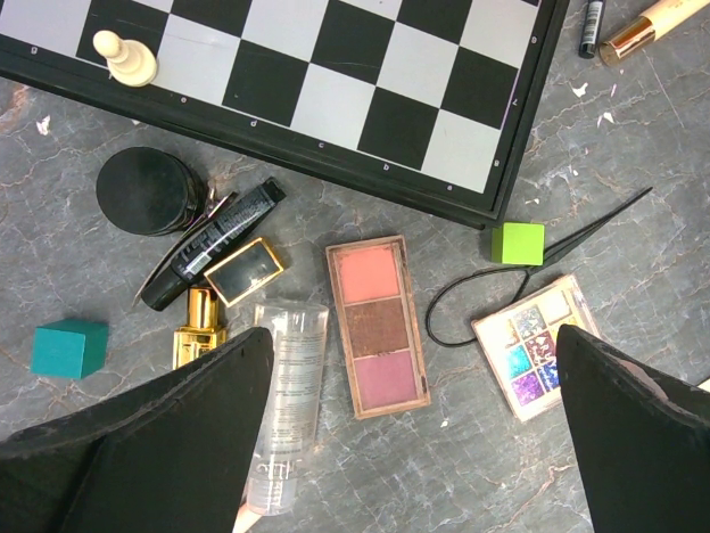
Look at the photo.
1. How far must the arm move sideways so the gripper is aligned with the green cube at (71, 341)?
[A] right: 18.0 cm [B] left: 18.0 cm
B
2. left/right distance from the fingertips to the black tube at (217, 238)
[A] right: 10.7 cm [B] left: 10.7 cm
B
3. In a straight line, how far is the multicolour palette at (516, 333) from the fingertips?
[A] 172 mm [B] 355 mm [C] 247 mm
A
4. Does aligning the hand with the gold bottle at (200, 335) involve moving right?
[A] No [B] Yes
A
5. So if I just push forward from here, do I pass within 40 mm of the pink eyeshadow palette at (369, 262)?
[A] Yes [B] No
B
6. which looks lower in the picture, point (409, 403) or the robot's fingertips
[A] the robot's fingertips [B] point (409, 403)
B
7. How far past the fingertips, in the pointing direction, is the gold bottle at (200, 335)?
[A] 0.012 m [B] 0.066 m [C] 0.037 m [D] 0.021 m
B
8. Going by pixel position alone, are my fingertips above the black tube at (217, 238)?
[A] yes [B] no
B
